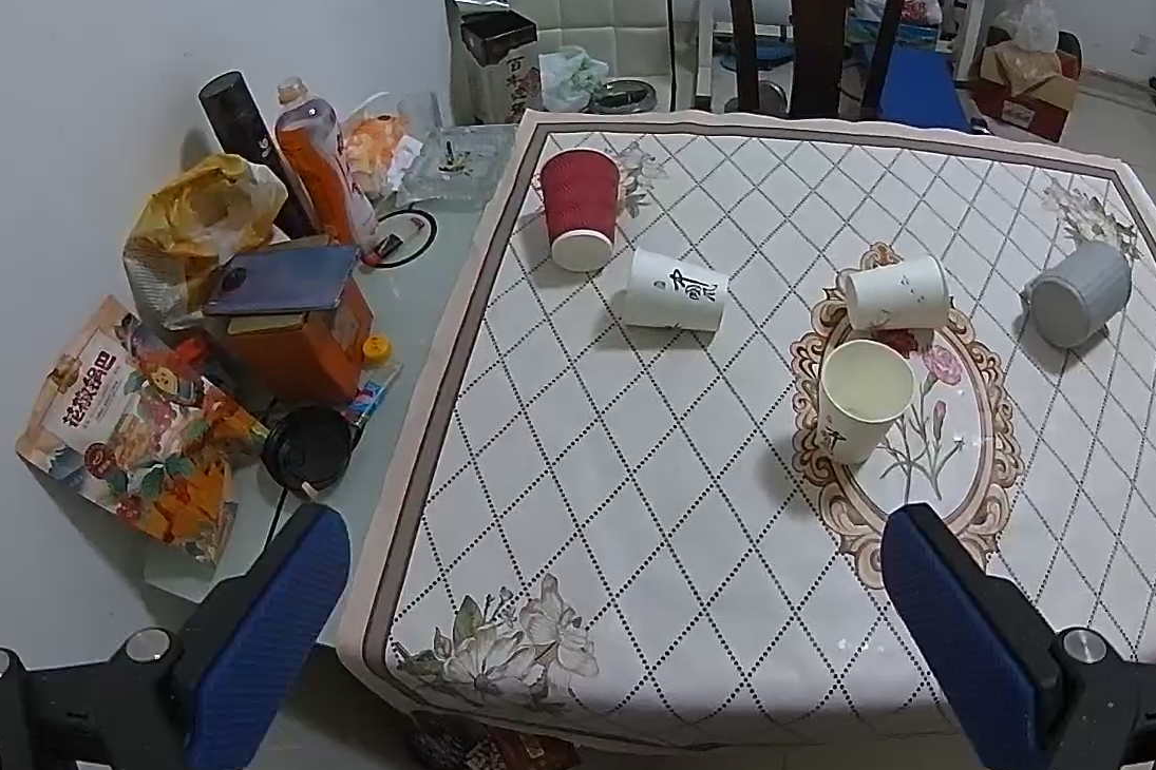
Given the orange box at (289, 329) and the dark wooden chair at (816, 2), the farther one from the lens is the dark wooden chair.
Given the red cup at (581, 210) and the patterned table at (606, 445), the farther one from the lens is the red cup.
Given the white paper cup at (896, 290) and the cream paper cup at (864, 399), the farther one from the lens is the white paper cup.
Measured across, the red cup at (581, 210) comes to 7.6 cm.
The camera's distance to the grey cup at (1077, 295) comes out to 50.4 cm.
